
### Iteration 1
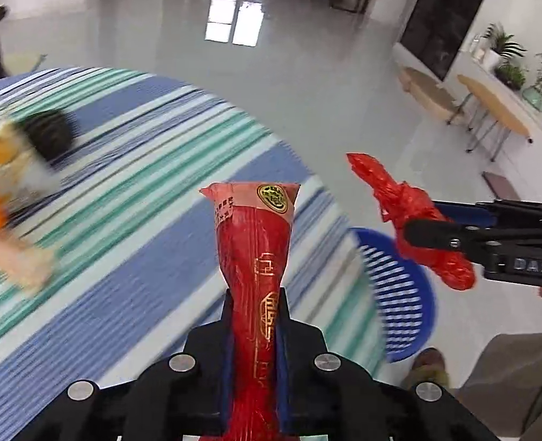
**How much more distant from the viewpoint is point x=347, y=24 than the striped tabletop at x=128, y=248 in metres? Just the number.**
2.57

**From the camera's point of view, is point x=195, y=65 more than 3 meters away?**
nope

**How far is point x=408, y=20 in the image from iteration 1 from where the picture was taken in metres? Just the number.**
2.37

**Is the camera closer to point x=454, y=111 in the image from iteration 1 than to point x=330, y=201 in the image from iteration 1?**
nope


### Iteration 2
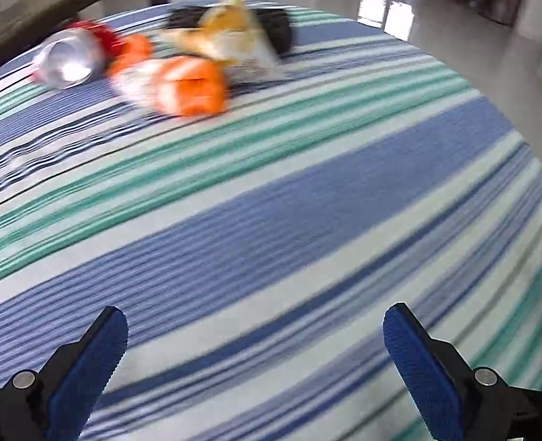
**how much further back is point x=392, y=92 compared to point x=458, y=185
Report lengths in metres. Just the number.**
0.07

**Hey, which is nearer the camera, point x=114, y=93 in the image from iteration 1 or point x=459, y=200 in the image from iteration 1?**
point x=114, y=93 in the image from iteration 1


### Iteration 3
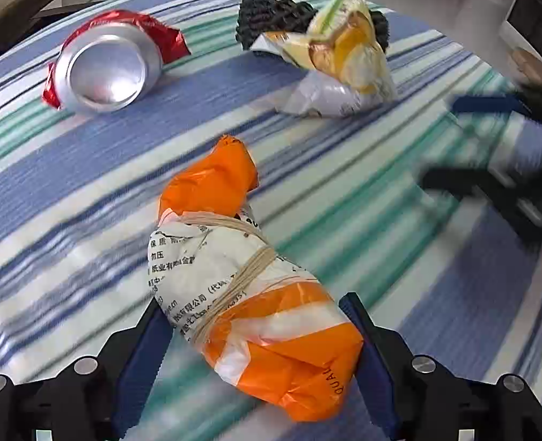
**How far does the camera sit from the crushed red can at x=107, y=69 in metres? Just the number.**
0.16

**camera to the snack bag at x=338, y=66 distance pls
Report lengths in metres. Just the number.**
0.16


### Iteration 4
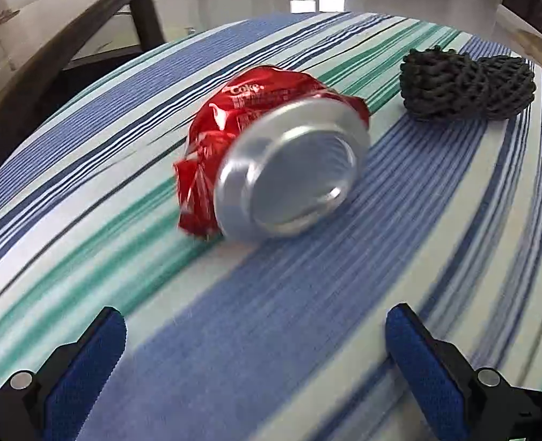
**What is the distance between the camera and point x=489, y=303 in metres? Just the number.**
0.12

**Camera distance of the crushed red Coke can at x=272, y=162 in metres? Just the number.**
0.11

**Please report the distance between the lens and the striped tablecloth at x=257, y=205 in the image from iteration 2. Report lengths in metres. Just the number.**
0.18


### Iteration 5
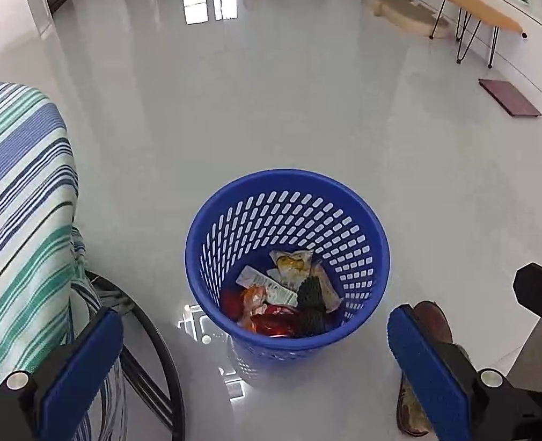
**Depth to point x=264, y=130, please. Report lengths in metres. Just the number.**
0.93

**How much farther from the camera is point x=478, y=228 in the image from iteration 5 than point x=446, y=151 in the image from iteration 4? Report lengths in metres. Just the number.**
0.56

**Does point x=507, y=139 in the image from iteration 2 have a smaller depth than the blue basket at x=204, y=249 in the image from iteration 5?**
yep

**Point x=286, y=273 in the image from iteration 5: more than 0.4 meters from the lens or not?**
yep

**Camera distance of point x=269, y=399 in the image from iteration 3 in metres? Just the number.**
0.09

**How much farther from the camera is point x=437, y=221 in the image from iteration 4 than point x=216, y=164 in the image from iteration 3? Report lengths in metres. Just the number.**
0.03

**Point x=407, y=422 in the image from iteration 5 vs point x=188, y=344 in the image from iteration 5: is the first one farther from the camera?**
nope

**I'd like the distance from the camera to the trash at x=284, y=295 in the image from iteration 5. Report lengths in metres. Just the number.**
0.57

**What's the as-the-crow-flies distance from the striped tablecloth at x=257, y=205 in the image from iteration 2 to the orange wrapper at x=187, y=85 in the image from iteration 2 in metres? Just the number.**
0.10

